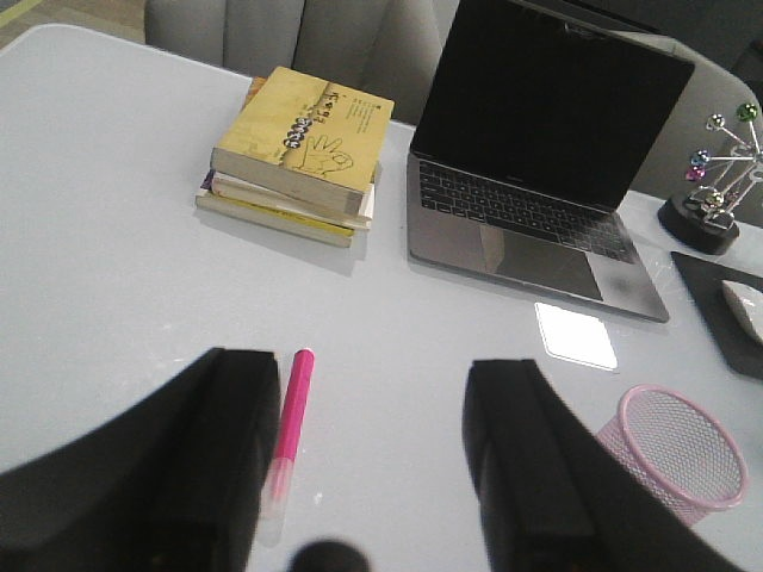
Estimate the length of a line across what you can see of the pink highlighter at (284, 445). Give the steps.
Actual size ~ 13.7 cm
Endpoints: (265, 543), (303, 349)
Size in pixels = sqrt((303 - 265)**2 + (543 - 349)**2) = 198 px
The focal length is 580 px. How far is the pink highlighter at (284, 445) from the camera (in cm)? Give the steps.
Distance = focal length * actual size / size in pixels = 580 * 13.7 / 198 = 40.1 cm
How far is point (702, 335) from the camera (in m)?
0.662
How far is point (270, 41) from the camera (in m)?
1.013
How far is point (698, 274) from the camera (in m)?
0.757
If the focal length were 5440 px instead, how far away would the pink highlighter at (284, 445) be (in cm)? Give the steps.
Distance = focal length * actual size / size in pixels = 5440 * 13.7 / 198 = 376.4 cm
